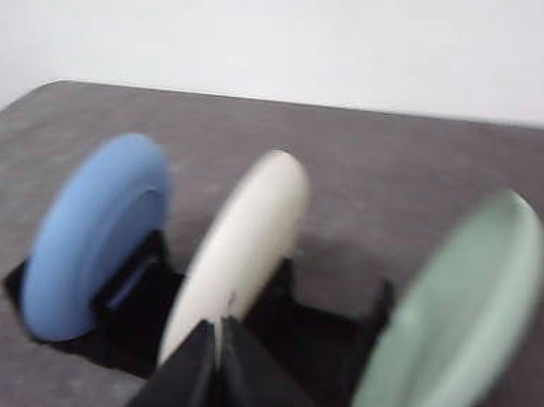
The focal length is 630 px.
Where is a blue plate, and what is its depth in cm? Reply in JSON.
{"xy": [111, 202], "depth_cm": 50.5}
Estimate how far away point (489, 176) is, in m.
0.687
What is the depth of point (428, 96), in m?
0.802
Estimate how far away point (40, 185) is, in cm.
86.2
